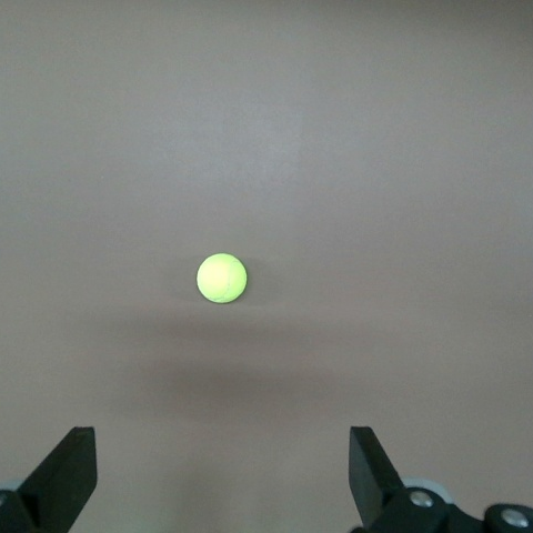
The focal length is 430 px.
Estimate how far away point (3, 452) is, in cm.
64.5
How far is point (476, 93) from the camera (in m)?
0.581
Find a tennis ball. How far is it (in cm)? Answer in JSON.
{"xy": [221, 278], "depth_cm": 55.9}
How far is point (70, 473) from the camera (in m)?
0.130
